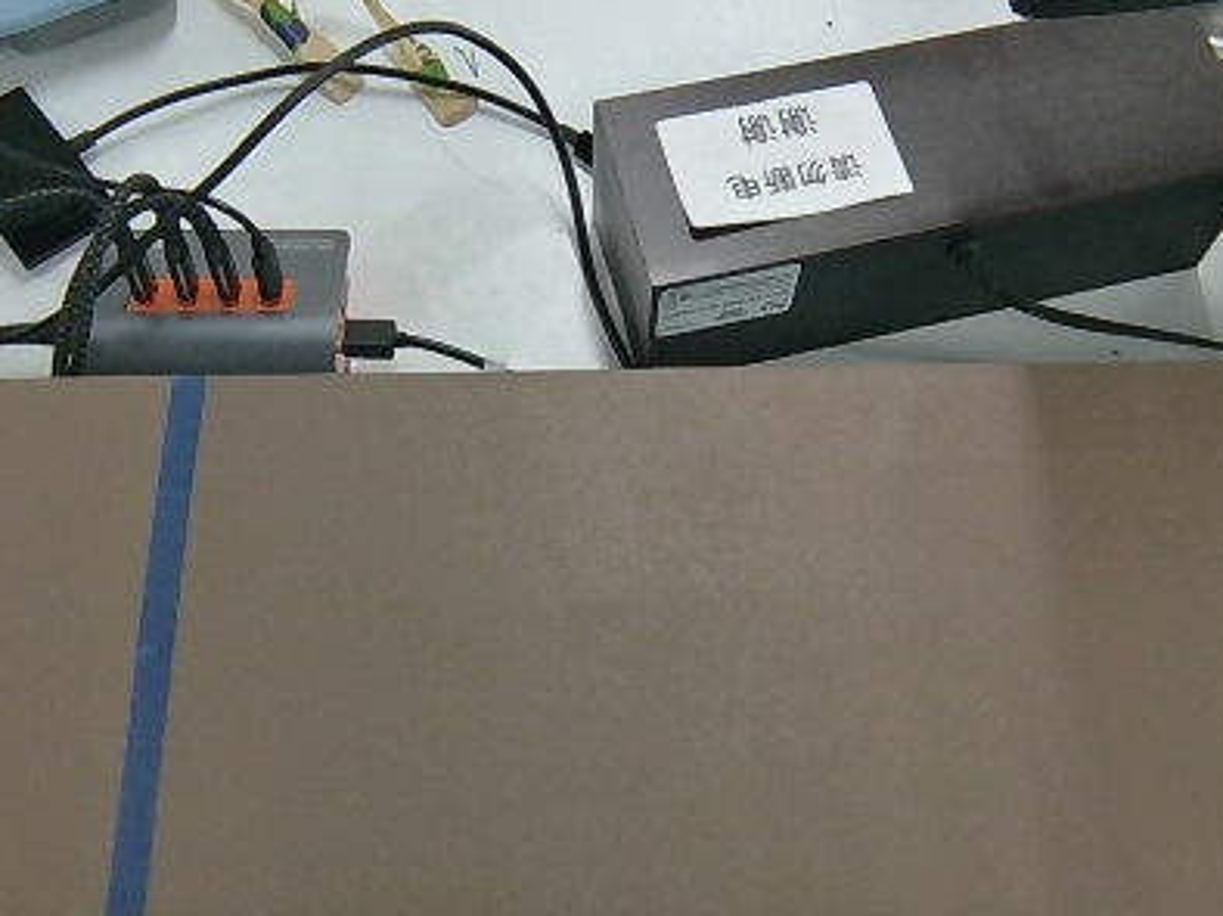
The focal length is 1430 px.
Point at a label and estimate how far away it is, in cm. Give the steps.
Pixel: (811, 153)
Edge pixels: (676, 179), (892, 136)
Apparent span = sqrt((892 - 676)^2 + (179 - 136)^2) = 220 px
Physical span ≈ 7.9 cm
Distance from the camera = focal length * physical span / apparent span = 1430 * 7.9 / 220 = 51.4 cm
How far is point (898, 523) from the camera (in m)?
0.407
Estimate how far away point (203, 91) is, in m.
0.580
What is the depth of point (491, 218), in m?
0.566
